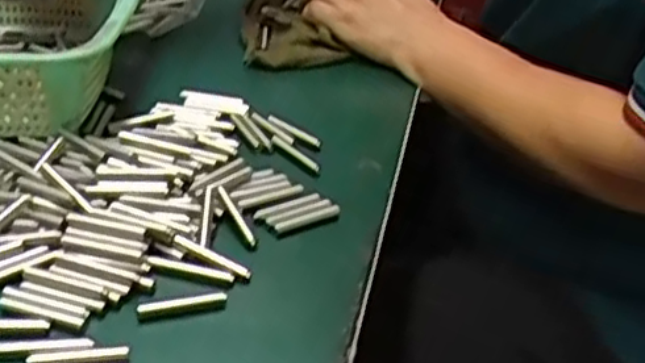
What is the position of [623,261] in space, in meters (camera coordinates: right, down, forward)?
(0.224, 0.061, 0.661)

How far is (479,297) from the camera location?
0.69 meters

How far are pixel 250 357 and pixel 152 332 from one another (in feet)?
0.18

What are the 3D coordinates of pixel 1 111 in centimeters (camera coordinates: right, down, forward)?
(-21.0, -4.6, 54.2)

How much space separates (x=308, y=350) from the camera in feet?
1.43

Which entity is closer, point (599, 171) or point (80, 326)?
point (80, 326)

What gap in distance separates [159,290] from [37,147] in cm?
15.9

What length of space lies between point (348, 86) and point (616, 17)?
250mm

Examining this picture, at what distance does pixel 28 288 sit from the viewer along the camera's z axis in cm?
43.5

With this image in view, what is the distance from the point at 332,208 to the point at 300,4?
316 mm

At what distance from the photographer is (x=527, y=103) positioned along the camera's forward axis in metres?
0.65

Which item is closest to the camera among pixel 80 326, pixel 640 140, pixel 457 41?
pixel 80 326

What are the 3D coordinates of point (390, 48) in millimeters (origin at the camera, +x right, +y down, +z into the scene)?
(55, -112, 733)

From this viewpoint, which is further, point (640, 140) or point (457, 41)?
point (457, 41)

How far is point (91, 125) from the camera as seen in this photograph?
596 millimetres

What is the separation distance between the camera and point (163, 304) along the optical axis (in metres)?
0.44

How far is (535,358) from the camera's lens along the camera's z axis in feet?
2.19

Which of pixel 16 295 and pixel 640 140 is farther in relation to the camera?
pixel 640 140

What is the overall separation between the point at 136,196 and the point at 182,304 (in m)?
0.09

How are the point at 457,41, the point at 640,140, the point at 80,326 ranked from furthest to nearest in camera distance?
the point at 457,41 > the point at 640,140 > the point at 80,326

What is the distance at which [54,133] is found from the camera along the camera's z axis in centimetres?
55.7

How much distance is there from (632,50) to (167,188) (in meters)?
0.31

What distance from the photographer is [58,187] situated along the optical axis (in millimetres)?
491
